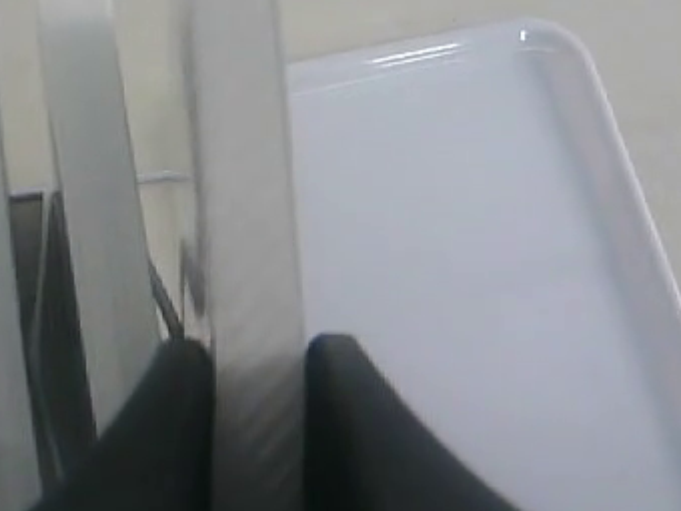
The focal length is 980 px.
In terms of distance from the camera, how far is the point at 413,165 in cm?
46.9

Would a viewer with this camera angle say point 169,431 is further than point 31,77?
No

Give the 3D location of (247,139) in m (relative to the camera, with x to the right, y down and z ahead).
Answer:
(-0.011, -0.013, 0.111)

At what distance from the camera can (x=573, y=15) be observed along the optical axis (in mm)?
505

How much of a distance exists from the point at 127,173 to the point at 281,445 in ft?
0.437

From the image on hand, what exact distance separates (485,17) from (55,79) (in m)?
0.311

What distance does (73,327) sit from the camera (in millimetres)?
226

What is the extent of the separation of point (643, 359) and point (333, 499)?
395 millimetres

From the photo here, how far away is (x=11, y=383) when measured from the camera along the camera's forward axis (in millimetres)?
213

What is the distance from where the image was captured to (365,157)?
0.465 metres

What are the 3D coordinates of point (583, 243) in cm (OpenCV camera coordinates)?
(11.3, -0.6, 47.6)

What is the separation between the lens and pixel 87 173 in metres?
0.226

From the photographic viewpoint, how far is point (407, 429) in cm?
9.5

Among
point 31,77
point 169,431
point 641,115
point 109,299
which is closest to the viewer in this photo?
point 169,431

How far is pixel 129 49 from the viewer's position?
453 mm

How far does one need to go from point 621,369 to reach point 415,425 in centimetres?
38.8

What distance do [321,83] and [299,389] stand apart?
37.3 cm

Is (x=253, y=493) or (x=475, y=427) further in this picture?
(x=475, y=427)

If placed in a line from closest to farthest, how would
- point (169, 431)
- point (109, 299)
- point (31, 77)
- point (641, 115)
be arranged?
point (169, 431), point (109, 299), point (31, 77), point (641, 115)

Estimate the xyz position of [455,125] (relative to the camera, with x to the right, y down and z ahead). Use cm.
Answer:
(5.5, -6.3, 47.8)

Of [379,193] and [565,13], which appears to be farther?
[565,13]

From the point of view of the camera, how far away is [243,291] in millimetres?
109

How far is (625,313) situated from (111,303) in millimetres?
310
